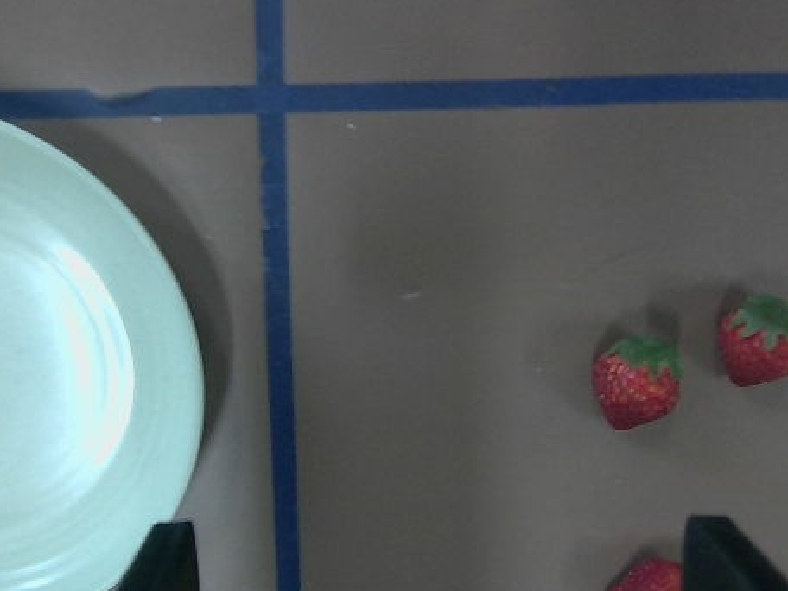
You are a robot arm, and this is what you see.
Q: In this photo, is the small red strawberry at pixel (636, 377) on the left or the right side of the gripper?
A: Right.
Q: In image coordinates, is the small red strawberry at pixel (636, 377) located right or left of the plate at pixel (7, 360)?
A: Right.
